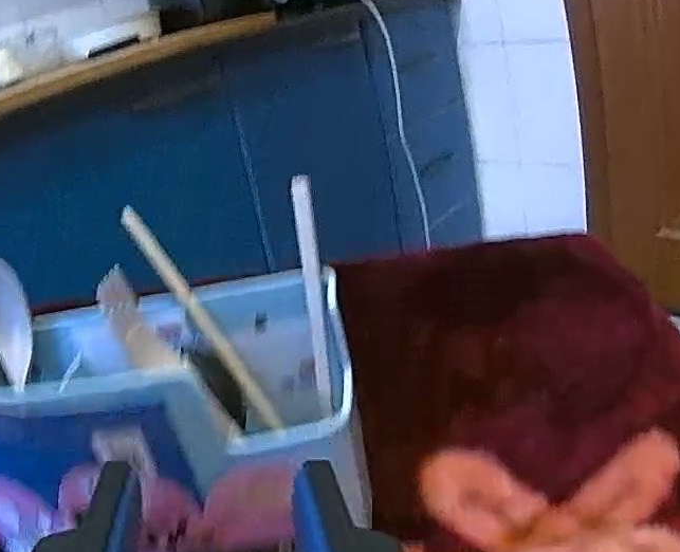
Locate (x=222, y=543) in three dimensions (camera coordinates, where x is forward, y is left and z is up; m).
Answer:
(0.249, 0.046, -0.110)

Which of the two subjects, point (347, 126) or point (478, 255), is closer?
point (478, 255)

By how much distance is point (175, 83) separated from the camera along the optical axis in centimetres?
84.8

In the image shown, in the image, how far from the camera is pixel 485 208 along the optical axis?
1655 mm

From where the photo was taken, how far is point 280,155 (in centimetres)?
104.1

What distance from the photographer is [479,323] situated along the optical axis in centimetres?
43.5

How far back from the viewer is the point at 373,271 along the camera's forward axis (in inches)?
21.28

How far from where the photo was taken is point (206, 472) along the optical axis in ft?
0.75

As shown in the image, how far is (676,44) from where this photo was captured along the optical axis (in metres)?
1.17

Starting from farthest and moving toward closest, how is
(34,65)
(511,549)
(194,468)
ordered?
(34,65)
(511,549)
(194,468)

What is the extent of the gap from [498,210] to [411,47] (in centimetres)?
50.8

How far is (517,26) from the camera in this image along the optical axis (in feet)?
4.54

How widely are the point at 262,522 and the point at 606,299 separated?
0.29 meters

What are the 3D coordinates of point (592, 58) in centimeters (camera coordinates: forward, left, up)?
(128.9, -56.7, 46.9)

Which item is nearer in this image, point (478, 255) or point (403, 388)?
point (403, 388)

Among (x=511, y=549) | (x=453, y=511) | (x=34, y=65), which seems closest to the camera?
(x=511, y=549)

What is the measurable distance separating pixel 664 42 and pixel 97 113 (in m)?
1.12

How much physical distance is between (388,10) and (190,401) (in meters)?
1.19

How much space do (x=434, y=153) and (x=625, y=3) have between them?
55.8cm

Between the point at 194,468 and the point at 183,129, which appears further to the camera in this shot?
the point at 183,129

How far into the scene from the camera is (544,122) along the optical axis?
1.46 m

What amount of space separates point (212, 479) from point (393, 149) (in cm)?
113.4

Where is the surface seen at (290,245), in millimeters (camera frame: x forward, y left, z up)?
(1083, 82, 50)
